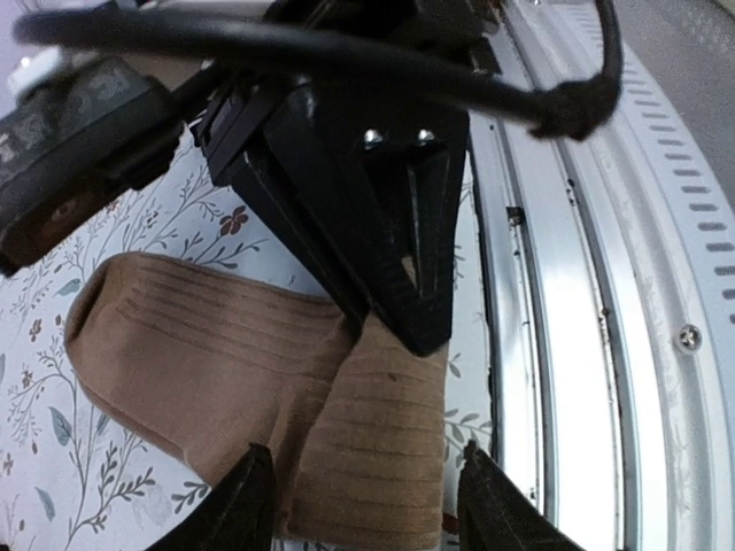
Question: What is the distance between the camera and point (100, 481) in inches? Format: JSON
Answer: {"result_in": 5.4}

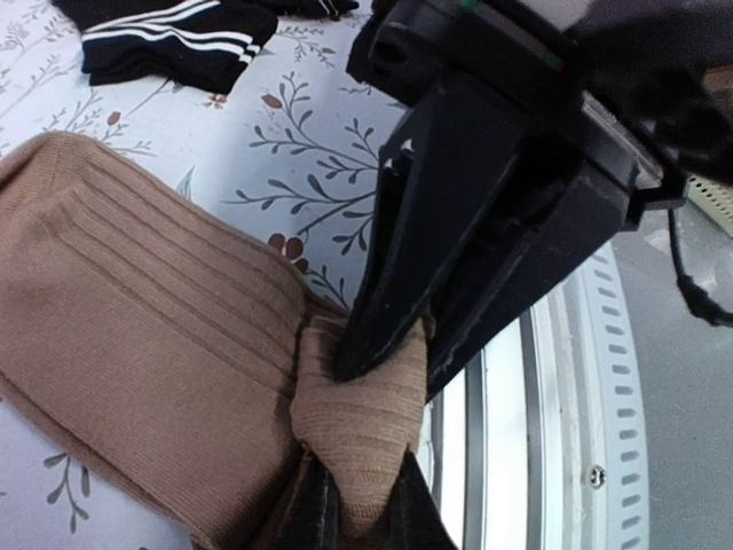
Question: What is the distance between the camera and point (133, 463) in inches? Format: JSON
Answer: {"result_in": 3.1}

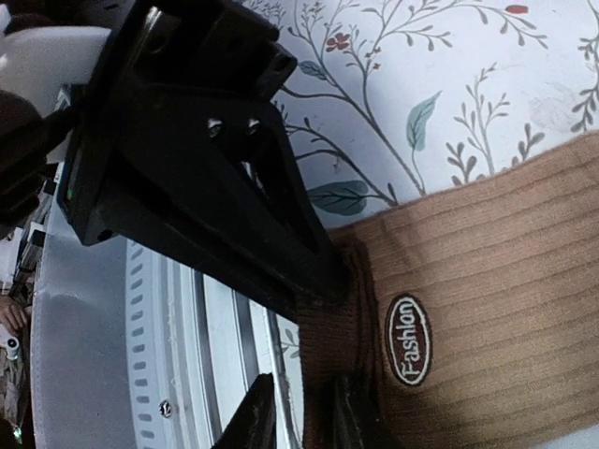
Question: What is the distance between the camera and point (119, 222) in inches? Format: JSON
Answer: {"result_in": 3.5}

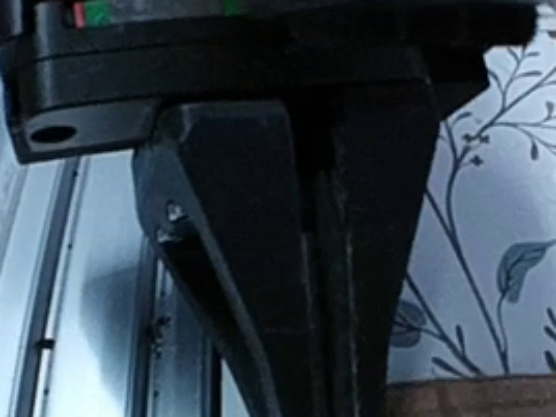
Question: What is the distance between the camera and point (515, 32) in inches? Format: JSON
Answer: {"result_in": 5.4}

